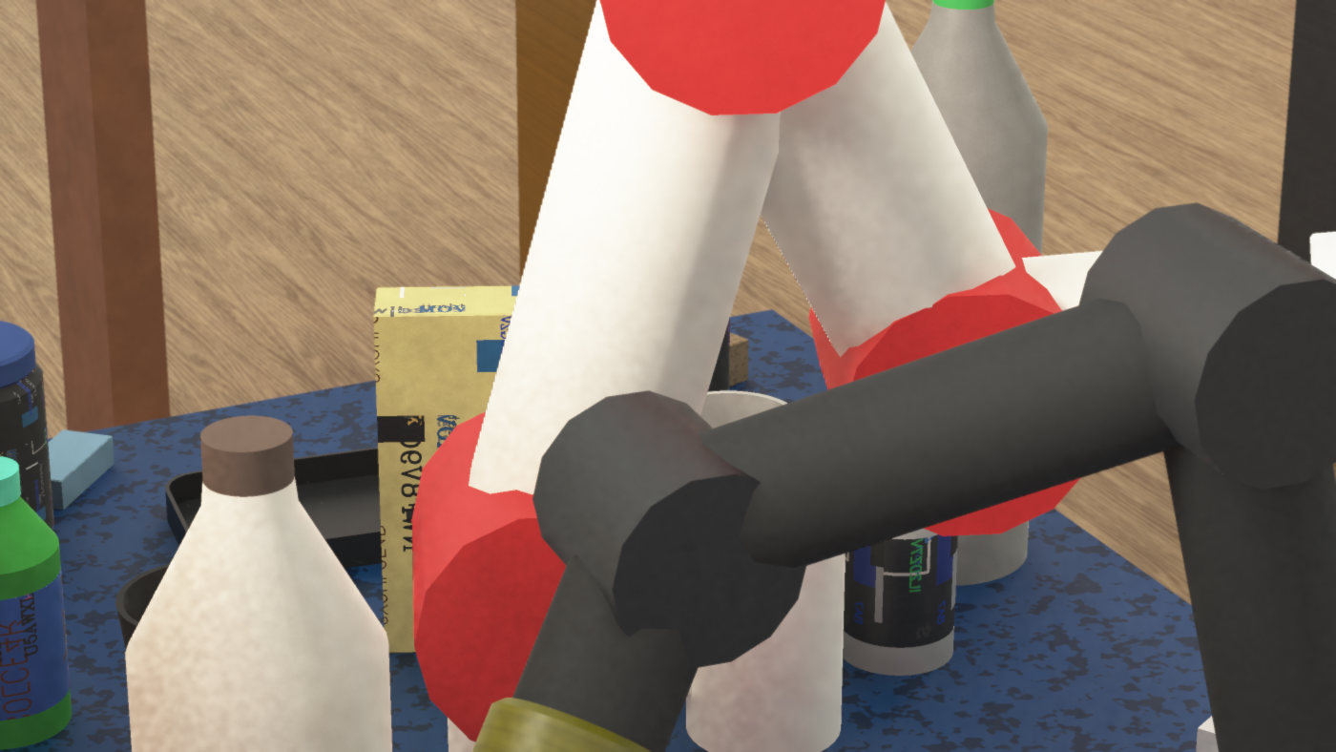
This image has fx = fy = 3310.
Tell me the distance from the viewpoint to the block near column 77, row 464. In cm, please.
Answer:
178 cm
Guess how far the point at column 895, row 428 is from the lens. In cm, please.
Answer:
100 cm
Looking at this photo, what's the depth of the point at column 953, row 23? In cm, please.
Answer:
160 cm
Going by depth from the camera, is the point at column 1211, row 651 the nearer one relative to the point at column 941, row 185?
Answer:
Yes
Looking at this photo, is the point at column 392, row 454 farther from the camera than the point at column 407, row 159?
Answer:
No
